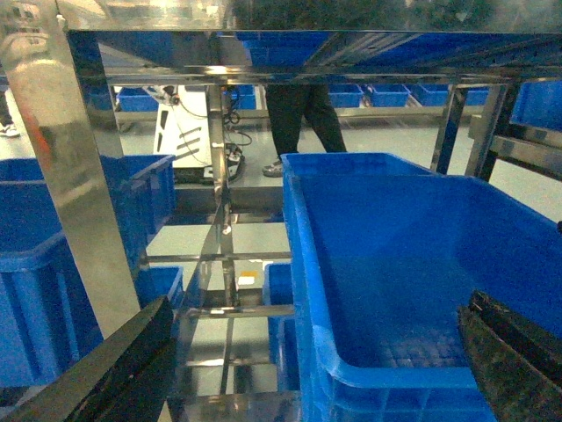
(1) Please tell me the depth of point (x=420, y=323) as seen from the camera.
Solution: Seen from the camera, point (x=420, y=323) lies at a depth of 0.509 meters.
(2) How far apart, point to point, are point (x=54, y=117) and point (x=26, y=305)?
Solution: Measured point to point, point (x=54, y=117) and point (x=26, y=305) are 0.257 meters apart.
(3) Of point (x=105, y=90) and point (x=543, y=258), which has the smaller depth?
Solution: Weighing point (x=105, y=90) against point (x=543, y=258) for camera distance, the nearer is point (x=105, y=90).
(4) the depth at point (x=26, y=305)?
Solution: In this image, the depth of point (x=26, y=305) is roughly 0.364 meters.
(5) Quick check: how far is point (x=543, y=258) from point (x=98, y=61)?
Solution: Taking depth into account, point (x=543, y=258) and point (x=98, y=61) are 0.527 meters apart.
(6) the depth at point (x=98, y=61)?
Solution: Judging by eye, point (x=98, y=61) is 0.225 meters from the camera.
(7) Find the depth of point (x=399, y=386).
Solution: Point (x=399, y=386) sits 0.205 meters from the camera.
